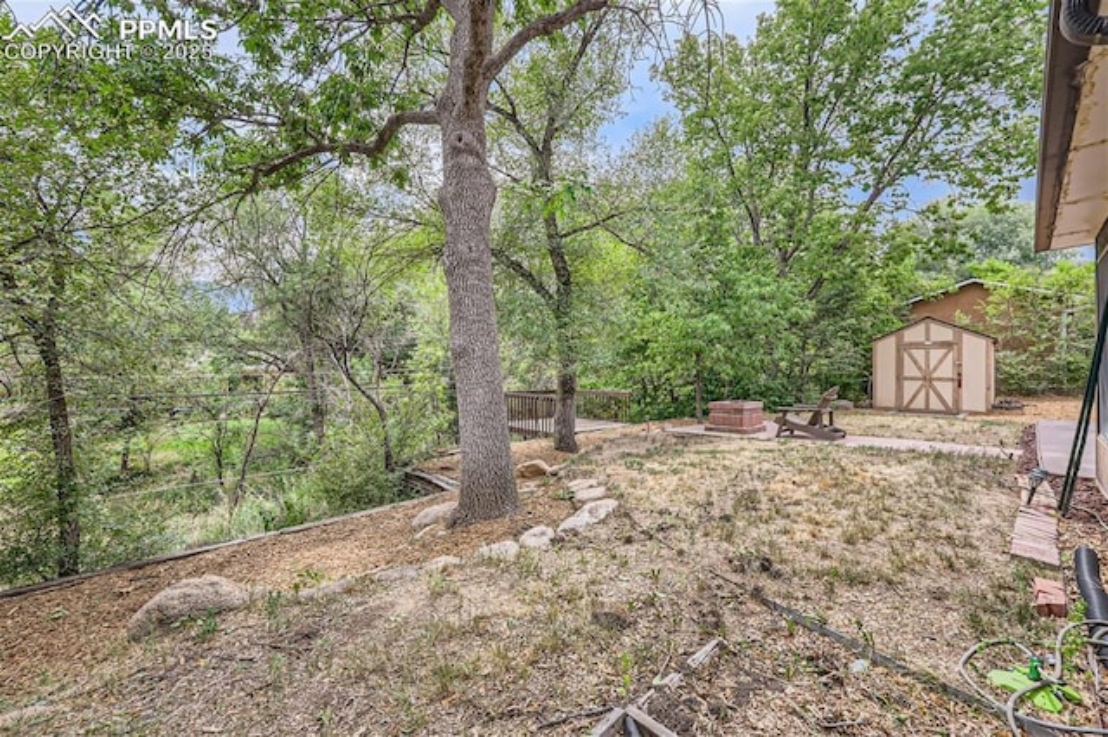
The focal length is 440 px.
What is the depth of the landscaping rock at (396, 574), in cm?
319.5
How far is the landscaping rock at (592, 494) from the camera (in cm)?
466.8
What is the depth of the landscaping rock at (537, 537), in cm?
358.6
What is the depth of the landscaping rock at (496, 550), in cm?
339.5
